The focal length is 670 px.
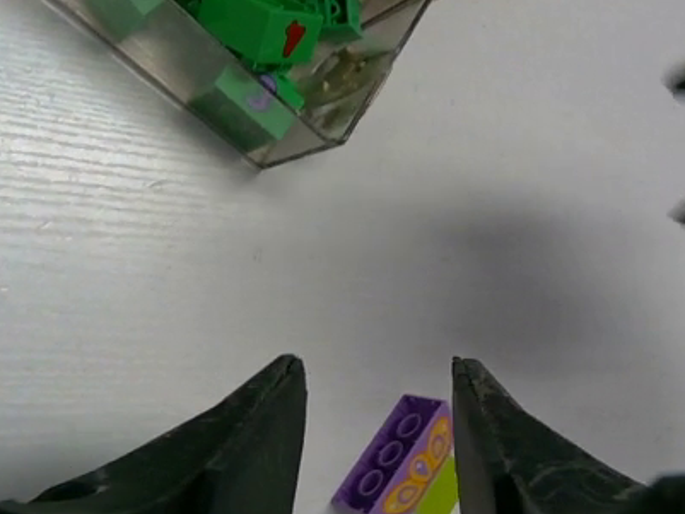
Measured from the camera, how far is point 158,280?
0.889 ft

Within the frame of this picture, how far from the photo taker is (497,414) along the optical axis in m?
0.103

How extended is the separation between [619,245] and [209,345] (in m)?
0.282

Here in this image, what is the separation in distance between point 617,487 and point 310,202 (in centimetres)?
24.6

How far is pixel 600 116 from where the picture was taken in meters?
0.424

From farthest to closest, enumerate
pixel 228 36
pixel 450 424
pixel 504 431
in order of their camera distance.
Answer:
pixel 450 424 → pixel 228 36 → pixel 504 431

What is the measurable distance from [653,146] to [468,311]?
0.208m

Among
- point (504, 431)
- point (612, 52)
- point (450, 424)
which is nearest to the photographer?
point (504, 431)

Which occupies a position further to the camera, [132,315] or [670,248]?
[670,248]

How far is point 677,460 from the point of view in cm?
45.1

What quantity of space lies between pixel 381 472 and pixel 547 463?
227mm

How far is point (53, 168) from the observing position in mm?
254

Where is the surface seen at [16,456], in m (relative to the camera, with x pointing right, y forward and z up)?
(-0.114, 0.241, -0.070)

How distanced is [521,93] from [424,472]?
223 millimetres

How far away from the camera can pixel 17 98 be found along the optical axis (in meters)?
0.250

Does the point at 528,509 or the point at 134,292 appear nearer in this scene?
the point at 528,509

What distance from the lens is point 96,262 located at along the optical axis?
0.260 meters

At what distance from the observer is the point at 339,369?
311 mm

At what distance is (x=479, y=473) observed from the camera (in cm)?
9.0

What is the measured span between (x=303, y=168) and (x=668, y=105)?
0.304 m

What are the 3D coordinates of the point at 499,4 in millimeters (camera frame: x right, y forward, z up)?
(89, 381, 143)

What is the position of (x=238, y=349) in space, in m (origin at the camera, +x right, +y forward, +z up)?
(-0.043, 0.286, -0.039)
